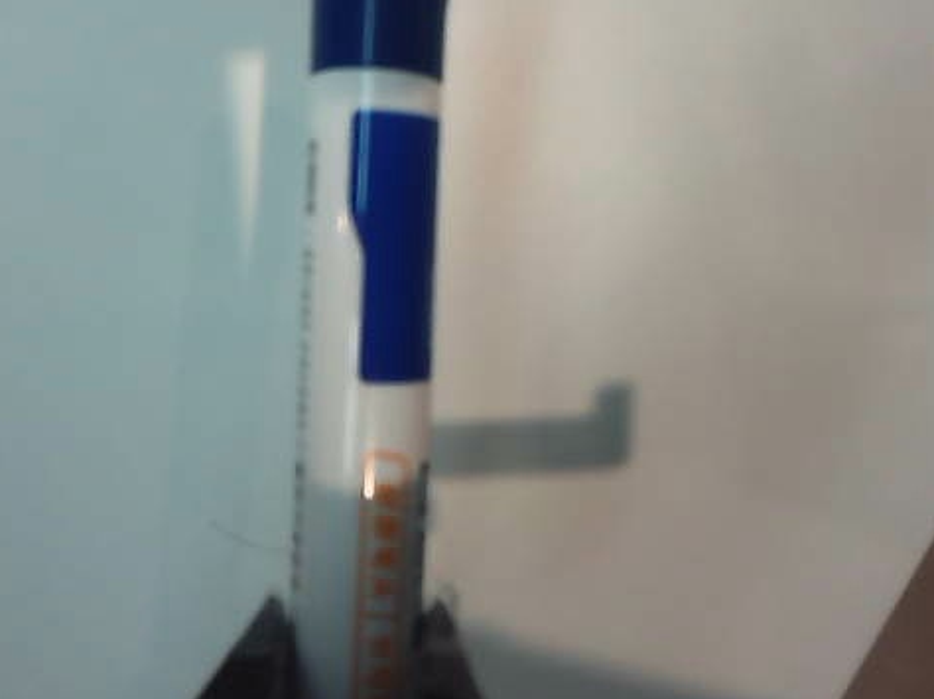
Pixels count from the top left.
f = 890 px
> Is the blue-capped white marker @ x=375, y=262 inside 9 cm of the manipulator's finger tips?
Yes
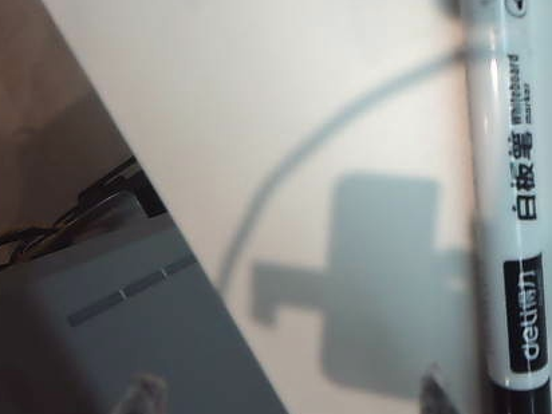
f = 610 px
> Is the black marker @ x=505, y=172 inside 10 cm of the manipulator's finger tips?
Yes
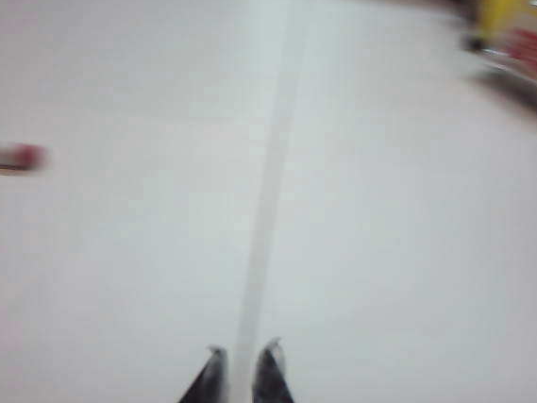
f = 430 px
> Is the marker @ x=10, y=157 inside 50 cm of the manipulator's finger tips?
Yes
